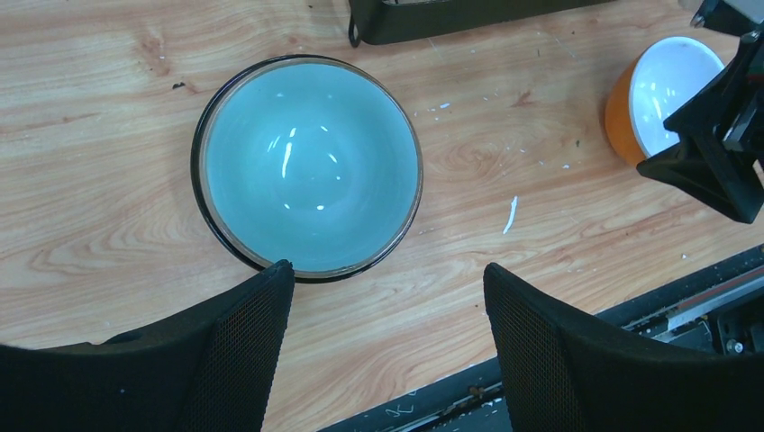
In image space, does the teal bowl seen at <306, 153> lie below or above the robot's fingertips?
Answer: above
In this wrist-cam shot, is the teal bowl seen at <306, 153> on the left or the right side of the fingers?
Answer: left
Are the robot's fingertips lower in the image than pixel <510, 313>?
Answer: no
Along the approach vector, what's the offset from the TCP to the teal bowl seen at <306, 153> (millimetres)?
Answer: about 108 millimetres
